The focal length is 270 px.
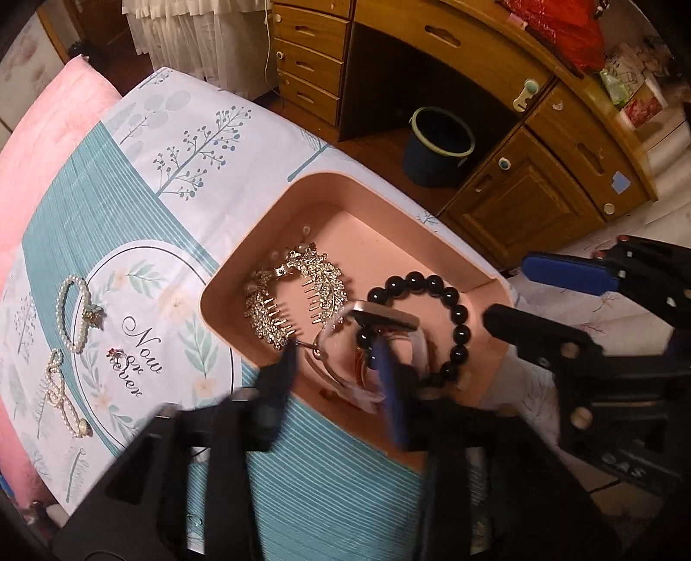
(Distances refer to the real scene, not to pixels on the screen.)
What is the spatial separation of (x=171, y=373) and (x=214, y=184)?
0.542 feet

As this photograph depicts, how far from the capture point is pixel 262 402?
74 mm

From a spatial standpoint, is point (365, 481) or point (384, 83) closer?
point (365, 481)

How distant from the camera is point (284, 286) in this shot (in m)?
0.189

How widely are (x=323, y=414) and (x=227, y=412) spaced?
2.99 inches

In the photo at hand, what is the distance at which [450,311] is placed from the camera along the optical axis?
19.1cm

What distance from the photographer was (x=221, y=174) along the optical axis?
21.2 centimetres

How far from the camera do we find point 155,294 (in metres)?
0.183

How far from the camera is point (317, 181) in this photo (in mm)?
172

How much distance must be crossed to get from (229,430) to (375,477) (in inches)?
6.59

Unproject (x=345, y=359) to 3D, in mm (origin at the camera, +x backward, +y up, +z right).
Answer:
(-182, -62, 5)

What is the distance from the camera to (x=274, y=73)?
2.905 feet

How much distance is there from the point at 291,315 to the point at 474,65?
0.627m

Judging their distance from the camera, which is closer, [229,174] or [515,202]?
[229,174]

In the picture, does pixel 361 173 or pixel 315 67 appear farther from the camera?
pixel 315 67

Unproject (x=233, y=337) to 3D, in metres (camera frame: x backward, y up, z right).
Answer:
(-0.148, -0.039, -0.064)

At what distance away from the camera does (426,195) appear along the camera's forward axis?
990mm

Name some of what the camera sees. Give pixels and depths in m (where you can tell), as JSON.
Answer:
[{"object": "printed cloth", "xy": [130, 216], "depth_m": 0.197}, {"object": "peach tray", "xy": [448, 259], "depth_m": 0.174}, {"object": "looped pearl bracelet", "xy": [74, 315]}, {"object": "pale pink watch band", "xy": [333, 367]}, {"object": "tiny ring", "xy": [117, 355]}, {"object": "twisted pearl hair clip", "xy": [61, 397]}]
